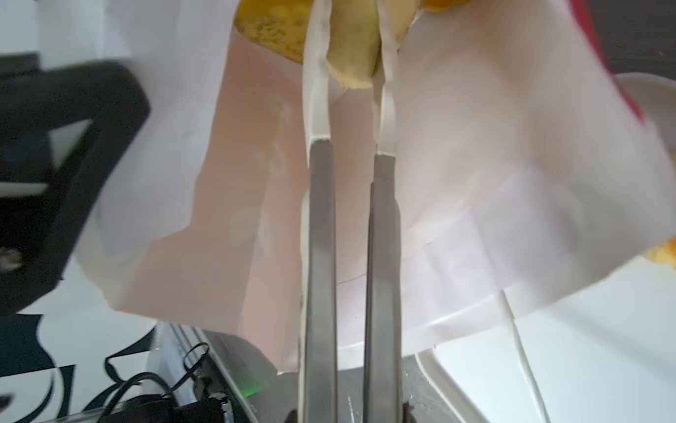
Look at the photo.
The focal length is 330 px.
[request] How far into the scene is the point at x=79, y=65, counting from the camera in millimetres? Leave out the unit.
[reply] 91
[request] Using depth, how far is the point at x=147, y=406 from the point at x=9, y=337 in millimetres? Leave out the unit.
[reply] 351
[request] Estimate the real-world distance between the point at x=316, y=261 and the point at x=79, y=65. Give it in millimetres. Leave out the unit.
[reply] 77
[request] What depth would a depth sensor at the camera report for the point at x=9, y=337 in millimetres? Leave out the unit.
[reply] 536
[request] What distance separates the point at x=316, y=261 from the camera in millimetres? Leave out the unit.
[reply] 90
[request] From the camera, how far is the point at x=378, y=37 in millimetres? Leave out the unit.
[reply] 130
[request] I need to know if the point at x=147, y=406 is closer than 800 mm to the camera. True or false?
[reply] True.
